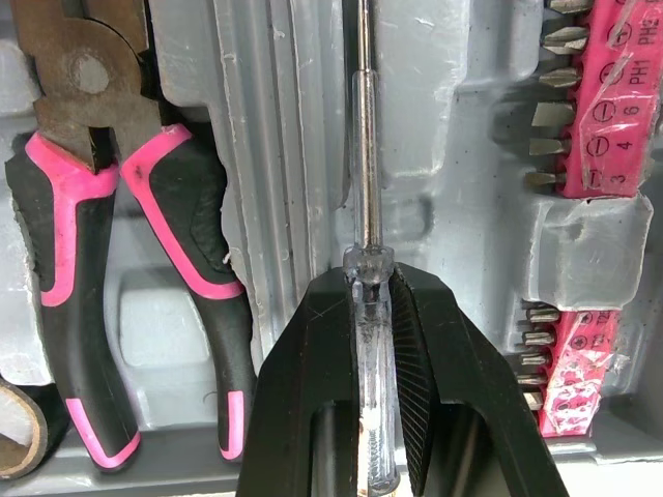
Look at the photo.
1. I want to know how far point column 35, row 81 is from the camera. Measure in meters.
0.089
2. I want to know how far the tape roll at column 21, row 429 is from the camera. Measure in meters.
0.124
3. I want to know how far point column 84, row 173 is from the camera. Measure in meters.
0.094
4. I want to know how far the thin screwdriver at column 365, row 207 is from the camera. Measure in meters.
0.095
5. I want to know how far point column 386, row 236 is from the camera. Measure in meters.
0.110
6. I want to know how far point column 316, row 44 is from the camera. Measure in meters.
0.082
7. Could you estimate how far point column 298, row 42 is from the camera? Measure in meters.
0.082
